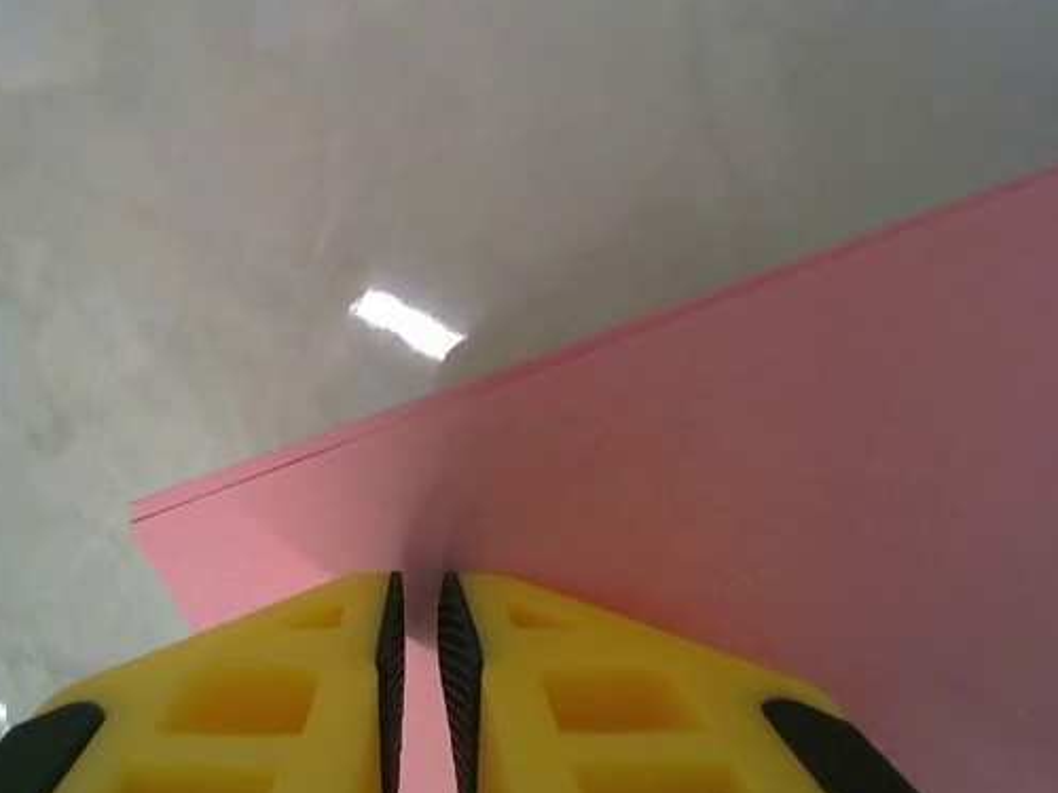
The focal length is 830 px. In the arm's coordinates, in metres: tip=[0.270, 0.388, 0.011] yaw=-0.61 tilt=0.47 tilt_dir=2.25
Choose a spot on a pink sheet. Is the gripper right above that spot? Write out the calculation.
Pink sheet: pixel (822, 468)
Spot straight below the gripper: (428, 614)
Gap right in the picture ≈ 0.037 m
Gap up in the picture ≈ 0.028 m
Picture right, in the arm's axes = (cos(yaw), sin(yaw)) = (cos(-0.61), sin(-0.61)) = (0.820, -0.573)
Picture up, in the arm's axes = (-sin(yaw), cos(yaw)) = (0.573, 0.820)
Move = gap right × picture right + gap up × picture up = 0.037 × (0.820, -0.573) + 0.028 × (0.573, 0.820) = (0.046, 0.002) m
Goal = tip + move = (0.270, 0.388) + (0.046, 0.002) = (0.316, 0.390) m
Length of the move = √(0.046² + 0.002²) = 0.046 m
Lined up (within 0.02 m)? 0.046 ≥ 0.02, so no
